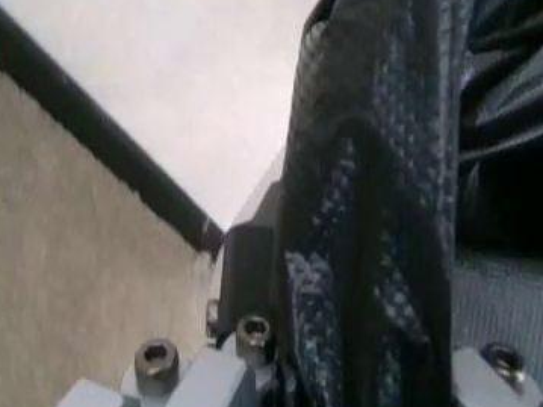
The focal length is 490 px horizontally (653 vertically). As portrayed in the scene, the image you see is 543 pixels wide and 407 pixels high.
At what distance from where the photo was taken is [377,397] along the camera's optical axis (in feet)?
0.268

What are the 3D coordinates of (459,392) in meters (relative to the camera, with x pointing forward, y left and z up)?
(0.081, -0.031, -0.023)

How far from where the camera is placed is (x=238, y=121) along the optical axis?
0.535 m

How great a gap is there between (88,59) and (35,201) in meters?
0.125

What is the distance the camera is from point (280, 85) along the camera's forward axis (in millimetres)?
499

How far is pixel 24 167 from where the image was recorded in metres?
0.501

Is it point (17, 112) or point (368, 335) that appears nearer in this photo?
point (368, 335)

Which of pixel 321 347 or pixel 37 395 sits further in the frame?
pixel 37 395

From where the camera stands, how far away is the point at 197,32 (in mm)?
464

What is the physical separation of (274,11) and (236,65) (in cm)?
6.3

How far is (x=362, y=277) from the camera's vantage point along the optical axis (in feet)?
0.271

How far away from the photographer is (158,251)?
643 mm

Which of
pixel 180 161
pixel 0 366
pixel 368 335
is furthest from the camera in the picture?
pixel 180 161

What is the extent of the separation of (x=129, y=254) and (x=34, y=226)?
0.418 feet

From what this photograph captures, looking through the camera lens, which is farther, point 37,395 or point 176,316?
point 176,316

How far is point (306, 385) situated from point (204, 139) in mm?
486

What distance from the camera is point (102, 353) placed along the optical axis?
53.8 cm

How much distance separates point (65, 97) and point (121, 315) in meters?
0.198

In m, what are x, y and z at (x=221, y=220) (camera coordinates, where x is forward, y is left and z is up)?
(0.663, 0.068, -0.018)

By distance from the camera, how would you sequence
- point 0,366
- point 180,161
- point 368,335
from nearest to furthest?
1. point 368,335
2. point 0,366
3. point 180,161

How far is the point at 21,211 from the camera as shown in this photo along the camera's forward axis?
490 mm

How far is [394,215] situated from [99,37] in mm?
456

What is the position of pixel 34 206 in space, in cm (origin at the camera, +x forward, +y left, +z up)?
(50.2, 24.9, -0.3)
